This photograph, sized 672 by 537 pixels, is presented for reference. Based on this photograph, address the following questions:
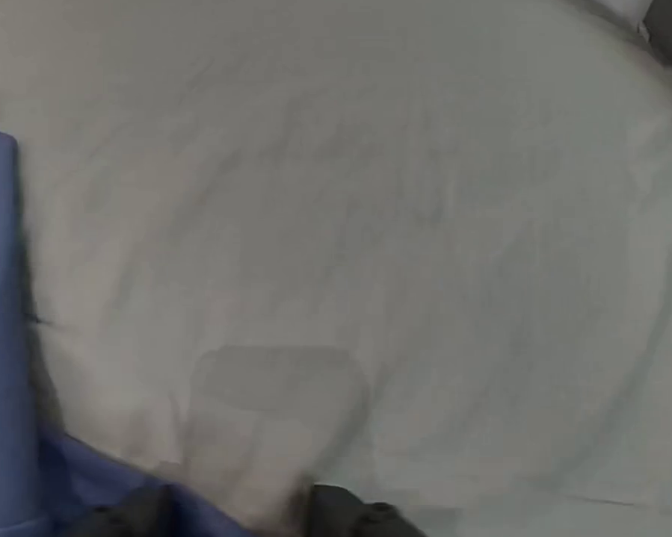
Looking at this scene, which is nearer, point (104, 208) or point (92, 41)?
point (104, 208)

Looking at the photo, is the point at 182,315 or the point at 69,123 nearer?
the point at 182,315

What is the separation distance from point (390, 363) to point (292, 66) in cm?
15.5

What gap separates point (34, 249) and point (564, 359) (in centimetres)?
20.2

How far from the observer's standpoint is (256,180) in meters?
0.151

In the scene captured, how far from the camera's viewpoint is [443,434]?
4.60 inches

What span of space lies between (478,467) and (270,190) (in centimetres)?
11.4

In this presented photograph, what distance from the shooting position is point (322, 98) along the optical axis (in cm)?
19.0

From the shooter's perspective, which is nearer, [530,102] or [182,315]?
[182,315]

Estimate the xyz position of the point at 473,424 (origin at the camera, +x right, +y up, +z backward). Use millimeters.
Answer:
(44, -46, -121)

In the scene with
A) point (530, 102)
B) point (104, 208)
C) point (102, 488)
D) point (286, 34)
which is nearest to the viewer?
point (102, 488)

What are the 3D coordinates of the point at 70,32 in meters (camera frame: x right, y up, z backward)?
(-0.142, 0.142, -0.188)

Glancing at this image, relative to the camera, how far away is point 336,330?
12.6 cm

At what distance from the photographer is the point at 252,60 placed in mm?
198

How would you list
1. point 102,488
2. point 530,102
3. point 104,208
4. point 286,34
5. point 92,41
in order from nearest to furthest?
1. point 102,488
2. point 104,208
3. point 92,41
4. point 286,34
5. point 530,102

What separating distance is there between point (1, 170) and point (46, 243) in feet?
0.146

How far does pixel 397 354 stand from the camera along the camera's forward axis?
127 mm

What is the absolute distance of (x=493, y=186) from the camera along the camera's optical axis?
7.36 inches

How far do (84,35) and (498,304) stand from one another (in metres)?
0.246

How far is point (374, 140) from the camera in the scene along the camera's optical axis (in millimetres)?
181

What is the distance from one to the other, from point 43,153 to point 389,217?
0.461 feet

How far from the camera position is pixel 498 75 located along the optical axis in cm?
26.4

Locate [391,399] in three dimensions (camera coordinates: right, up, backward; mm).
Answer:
(17, -37, -118)
